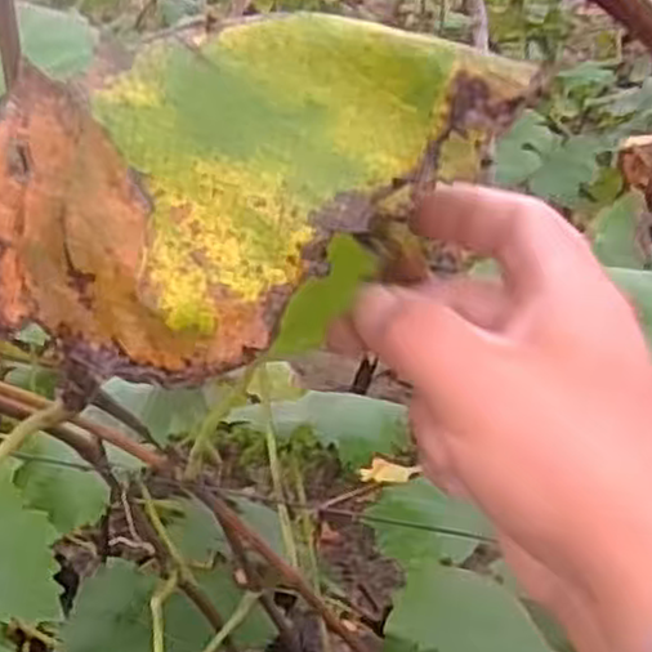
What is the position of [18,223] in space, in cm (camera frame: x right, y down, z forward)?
(-9.5, -3.2, 29.1)

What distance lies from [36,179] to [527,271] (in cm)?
15.9

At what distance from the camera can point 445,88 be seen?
0.964 feet

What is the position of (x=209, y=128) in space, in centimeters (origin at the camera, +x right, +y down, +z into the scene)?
(-3.7, -6.1, 30.0)

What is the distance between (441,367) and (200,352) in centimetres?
7.2

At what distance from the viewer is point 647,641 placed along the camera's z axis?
26.8cm

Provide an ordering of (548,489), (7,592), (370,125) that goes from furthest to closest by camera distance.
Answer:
(7,592)
(370,125)
(548,489)

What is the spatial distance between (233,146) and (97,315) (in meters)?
0.07

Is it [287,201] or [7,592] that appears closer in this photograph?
[287,201]

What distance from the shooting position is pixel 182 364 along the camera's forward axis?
0.957 feet

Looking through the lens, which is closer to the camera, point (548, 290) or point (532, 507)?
point (532, 507)

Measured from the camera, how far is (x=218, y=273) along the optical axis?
0.29m

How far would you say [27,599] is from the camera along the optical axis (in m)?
0.54

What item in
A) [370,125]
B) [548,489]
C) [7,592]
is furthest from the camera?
[7,592]

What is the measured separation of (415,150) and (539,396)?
83 mm

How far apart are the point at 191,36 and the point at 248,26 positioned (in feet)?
0.06

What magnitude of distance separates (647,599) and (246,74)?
19.3 cm

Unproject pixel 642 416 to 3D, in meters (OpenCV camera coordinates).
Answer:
(0.089, 0.026, 0.284)

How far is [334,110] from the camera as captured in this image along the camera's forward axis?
11.96 inches

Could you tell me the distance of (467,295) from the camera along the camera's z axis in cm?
34.4

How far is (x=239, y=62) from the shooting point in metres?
0.31

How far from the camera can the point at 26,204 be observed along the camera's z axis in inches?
11.56
